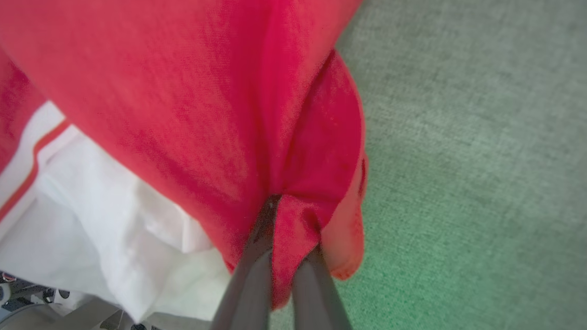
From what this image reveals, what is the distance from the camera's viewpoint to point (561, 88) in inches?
3.17

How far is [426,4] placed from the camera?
8.0 centimetres

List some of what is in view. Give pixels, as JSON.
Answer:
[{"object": "garment", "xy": [181, 75]}]

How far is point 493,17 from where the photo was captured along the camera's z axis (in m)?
0.078

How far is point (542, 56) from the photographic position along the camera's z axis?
0.079 m
